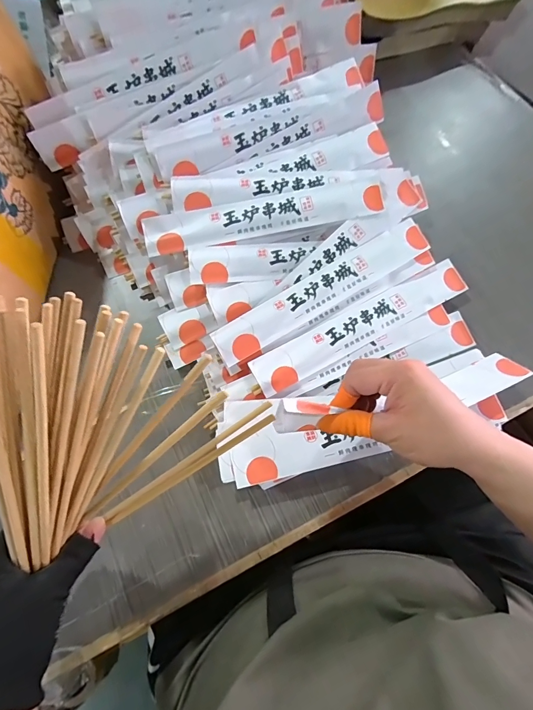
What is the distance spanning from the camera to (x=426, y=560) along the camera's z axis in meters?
0.350

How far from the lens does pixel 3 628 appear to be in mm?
249

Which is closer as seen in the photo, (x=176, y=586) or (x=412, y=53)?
(x=176, y=586)

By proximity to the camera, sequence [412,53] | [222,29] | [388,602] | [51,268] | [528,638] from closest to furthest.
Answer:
1. [528,638]
2. [388,602]
3. [222,29]
4. [51,268]
5. [412,53]

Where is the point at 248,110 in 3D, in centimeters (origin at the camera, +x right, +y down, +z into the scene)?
(-2.1, -29.6, 44.3)

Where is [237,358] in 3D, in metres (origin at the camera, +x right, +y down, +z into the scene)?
(-0.031, 0.004, 0.400)

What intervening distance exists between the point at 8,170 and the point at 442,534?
0.627 meters

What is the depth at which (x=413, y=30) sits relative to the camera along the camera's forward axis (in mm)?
606

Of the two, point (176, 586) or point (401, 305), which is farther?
point (401, 305)

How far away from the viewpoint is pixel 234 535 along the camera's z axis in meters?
0.366

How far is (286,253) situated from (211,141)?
0.156 m

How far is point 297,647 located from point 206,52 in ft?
1.948

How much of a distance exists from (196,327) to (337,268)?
0.177 m

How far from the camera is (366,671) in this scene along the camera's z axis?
232 millimetres

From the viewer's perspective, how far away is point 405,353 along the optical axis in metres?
0.424

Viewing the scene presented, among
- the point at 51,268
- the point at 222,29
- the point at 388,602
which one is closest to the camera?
the point at 388,602

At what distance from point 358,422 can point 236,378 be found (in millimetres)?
156

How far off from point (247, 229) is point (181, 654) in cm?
44.3

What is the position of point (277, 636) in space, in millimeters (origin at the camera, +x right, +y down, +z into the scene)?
(8, 207, 269)

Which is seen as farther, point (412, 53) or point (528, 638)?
point (412, 53)

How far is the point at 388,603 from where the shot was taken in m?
0.284

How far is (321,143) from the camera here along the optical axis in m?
0.450

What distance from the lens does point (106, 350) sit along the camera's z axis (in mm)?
230
